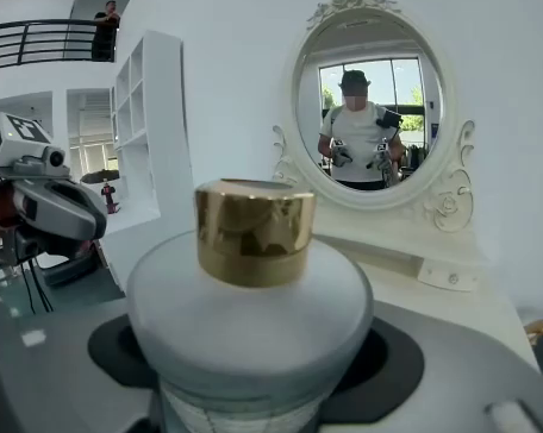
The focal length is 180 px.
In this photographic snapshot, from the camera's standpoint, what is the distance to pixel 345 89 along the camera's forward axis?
1.707 feet

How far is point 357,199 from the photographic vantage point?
1.883 feet

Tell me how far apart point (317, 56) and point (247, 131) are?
42.6 centimetres

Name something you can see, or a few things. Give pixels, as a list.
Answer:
- frosted gold-capped bottle (249, 299)

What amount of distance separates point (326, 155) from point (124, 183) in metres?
1.78

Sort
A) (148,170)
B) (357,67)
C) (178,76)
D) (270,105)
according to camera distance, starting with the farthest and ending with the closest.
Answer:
(148,170), (178,76), (270,105), (357,67)

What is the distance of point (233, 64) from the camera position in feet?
2.27

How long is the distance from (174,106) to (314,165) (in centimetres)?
99.3

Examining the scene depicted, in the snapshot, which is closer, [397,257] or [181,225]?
[397,257]

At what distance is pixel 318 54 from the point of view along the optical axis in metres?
0.50

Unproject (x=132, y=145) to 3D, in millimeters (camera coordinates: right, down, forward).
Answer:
(-1220, -627, 1257)

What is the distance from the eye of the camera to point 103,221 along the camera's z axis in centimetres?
12.4

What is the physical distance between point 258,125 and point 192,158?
1.994 ft

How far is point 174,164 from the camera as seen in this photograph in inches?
40.56

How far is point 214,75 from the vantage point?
0.78 meters

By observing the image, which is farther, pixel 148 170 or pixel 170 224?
pixel 148 170

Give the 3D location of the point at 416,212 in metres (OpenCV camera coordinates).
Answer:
(0.442, -0.008, 0.480)

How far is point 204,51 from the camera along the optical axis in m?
0.76
